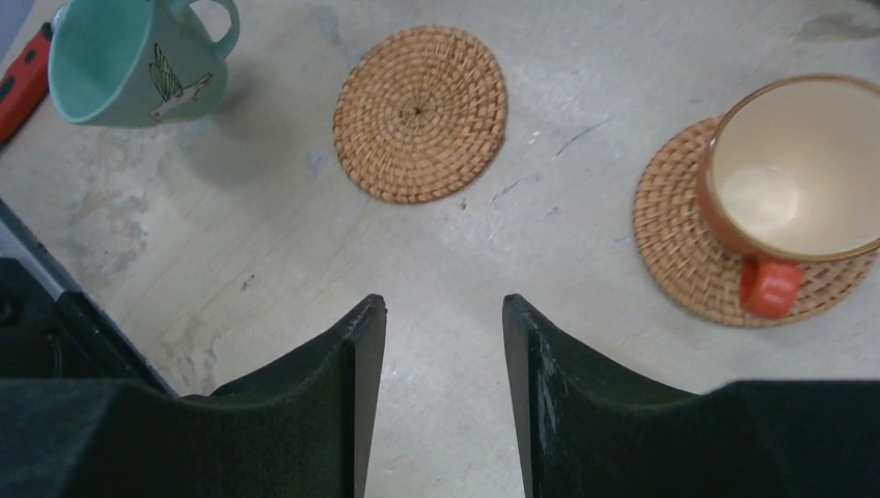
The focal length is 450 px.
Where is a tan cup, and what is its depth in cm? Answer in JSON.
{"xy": [790, 165], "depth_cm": 19.7}
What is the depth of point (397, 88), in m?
0.27
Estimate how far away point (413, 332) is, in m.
0.25
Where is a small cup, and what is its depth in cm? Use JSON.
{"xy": [138, 75], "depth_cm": 22.0}
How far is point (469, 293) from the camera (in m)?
0.24
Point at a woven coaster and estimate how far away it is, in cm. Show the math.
Location: (419, 118)
Edge pixels: (420, 27), (420, 201)
Size in pixels = 201 − 27 = 174 px
Physical size ≈ 10.5 cm
Depth = focal length × physical size / size in pixels = 450 × 10.5 / 174 = 27.2 cm
